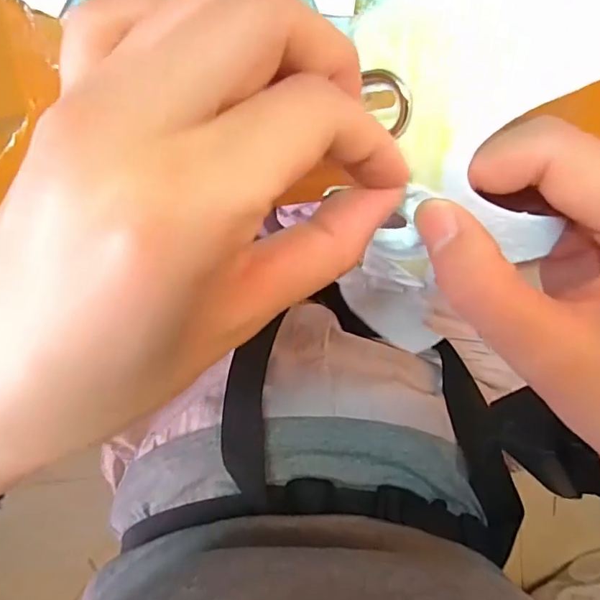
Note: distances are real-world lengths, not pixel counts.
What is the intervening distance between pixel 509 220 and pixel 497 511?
1.028 feet

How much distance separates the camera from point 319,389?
349mm

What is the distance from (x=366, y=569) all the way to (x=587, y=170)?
0.192 m

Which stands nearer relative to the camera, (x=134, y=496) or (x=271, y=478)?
(x=271, y=478)

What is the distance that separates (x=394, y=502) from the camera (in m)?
0.338

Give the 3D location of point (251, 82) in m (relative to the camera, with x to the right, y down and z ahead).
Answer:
(-0.010, -0.046, 0.101)

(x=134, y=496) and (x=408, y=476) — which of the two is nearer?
(x=408, y=476)

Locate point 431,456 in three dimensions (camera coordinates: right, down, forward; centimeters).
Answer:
(8.8, 10.0, 34.9)

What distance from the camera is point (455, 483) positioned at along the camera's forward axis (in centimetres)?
36.9

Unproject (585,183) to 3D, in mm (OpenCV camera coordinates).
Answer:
(70, -29, 119)

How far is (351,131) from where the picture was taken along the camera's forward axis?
0.109 metres

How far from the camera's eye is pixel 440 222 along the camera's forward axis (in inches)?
5.41

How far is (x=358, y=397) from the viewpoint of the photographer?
1.159 feet

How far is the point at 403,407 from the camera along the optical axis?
35.7cm

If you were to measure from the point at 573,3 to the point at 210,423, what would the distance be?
31.0 cm

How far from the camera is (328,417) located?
1.109ft

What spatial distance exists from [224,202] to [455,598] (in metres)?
0.203

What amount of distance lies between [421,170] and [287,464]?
0.818 feet

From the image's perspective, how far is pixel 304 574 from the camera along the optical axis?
23.0cm

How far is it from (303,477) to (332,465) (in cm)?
1.9
